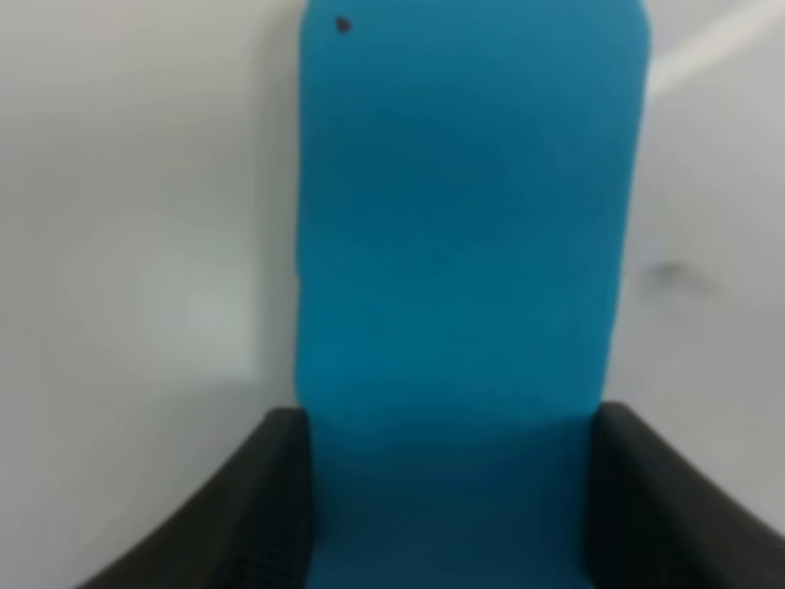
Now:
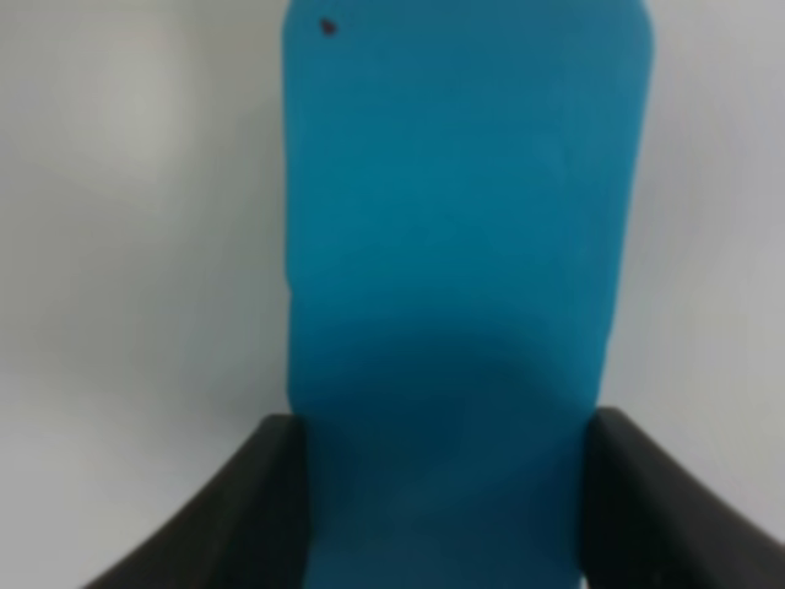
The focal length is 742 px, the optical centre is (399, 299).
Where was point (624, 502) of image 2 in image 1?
on the gripper
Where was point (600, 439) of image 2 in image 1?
on the gripper
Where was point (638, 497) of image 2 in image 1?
on the gripper
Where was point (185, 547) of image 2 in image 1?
on the gripper
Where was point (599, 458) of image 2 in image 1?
on the gripper
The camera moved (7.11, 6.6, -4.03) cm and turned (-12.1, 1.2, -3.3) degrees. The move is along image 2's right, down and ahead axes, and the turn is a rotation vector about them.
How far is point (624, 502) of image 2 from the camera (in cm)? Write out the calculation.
Same point in image 1: it moves with the camera, so can't triangulate
Depth by eye: about 10.1 cm
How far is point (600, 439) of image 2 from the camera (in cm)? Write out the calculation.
Same point in image 1: it moves with the camera, so can't triangulate
Depth by eye: about 11.1 cm
